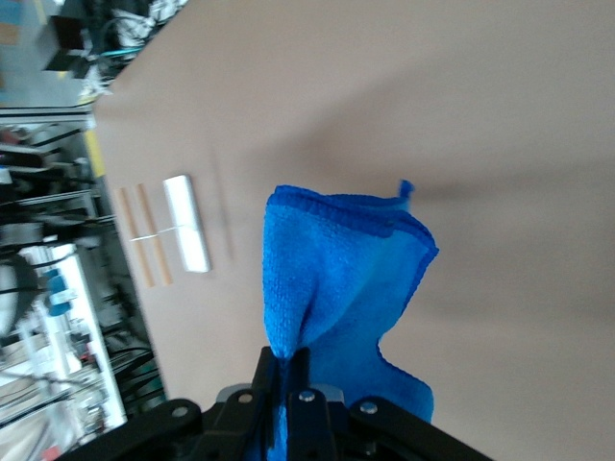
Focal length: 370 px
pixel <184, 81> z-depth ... 31.4 inches
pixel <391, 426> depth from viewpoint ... 4.0 inches
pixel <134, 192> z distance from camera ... 45.7 inches
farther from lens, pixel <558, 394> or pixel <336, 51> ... pixel <336, 51>
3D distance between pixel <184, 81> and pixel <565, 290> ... 30.7 inches
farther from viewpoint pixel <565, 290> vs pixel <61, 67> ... pixel <61, 67>
